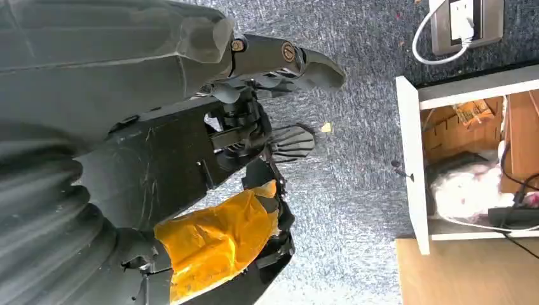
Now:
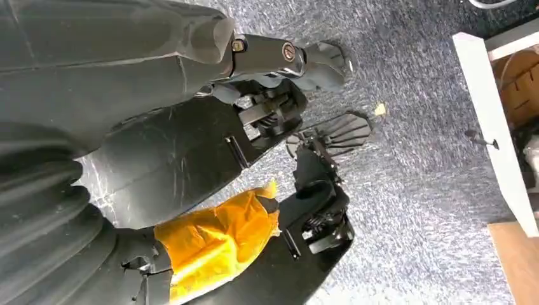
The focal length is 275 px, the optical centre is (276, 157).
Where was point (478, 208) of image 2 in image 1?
[391, 224]
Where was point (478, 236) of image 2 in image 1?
[386, 248]
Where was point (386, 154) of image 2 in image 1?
[324, 168]
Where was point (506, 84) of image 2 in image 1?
[428, 128]
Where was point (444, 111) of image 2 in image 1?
[379, 140]
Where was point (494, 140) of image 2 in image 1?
[412, 174]
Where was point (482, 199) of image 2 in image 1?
[395, 218]
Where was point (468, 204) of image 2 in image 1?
[383, 221]
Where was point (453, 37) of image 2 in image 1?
[396, 78]
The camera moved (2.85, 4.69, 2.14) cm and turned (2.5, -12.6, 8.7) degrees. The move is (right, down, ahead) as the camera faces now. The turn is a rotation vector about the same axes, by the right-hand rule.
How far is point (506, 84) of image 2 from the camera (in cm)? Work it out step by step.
Same point in image 1: (428, 128)
Lens distortion: small
With the camera's turn undone = (428, 128) rotated by (-2.5, 12.6, -8.7) degrees = (511, 105)
Parallax in y = 105 - 84 = 21 px
Pixels from centre = 105 - 157 = -52 px
Depth = (focal length * move down - pixels from centre * move ahead) / parallax = (275 * 4.69 - (-52) * 2.14) / 21 = (1289.75 - (-111.28)) / 21 = 1401.03 / 21 = 66.7 cm
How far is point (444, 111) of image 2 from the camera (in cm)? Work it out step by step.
Same point in image 1: (379, 140)
Lens distortion: small
With the camera's turn undone = (379, 140) rotated by (-2.5, 12.6, -8.7) degrees = (451, 129)
Parallax in y = 129 - 111 = 18 px
Pixels from centre = 129 - 157 = -28 px
Depth = (focal length * move down - pixels from centre * move ahead) / parallax = (275 * 4.69 - (-28) * 2.14) / 18 = (1289.75 - (-59.92)) / 18 = 1349.67 / 18 = 75.0 cm
